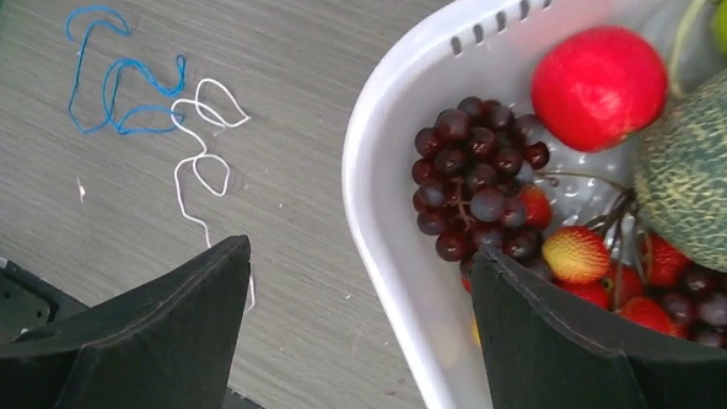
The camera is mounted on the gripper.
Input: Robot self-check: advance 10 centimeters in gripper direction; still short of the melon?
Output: No
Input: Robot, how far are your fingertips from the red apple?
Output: Around 20.8 centimeters
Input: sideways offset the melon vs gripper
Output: Right by 17.6 centimeters
